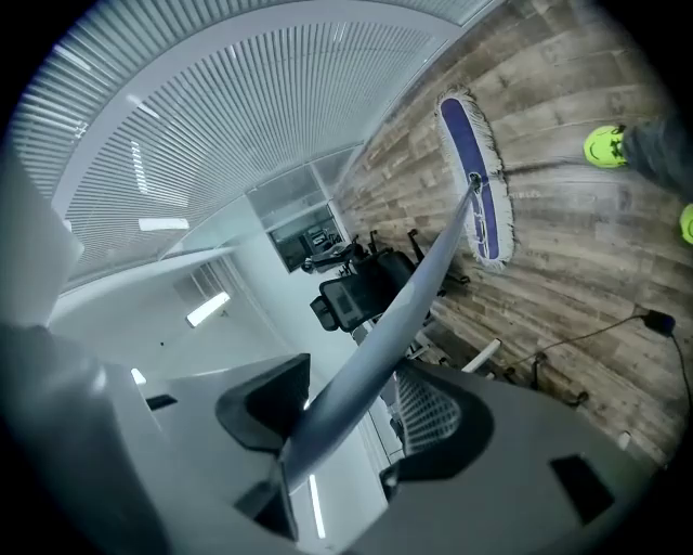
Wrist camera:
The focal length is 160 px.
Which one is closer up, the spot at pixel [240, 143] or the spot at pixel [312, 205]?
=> the spot at pixel [240, 143]
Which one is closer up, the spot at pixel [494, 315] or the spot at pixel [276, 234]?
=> the spot at pixel [494, 315]
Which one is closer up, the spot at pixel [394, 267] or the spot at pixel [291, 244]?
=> the spot at pixel [394, 267]
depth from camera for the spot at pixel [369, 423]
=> 3.73 metres
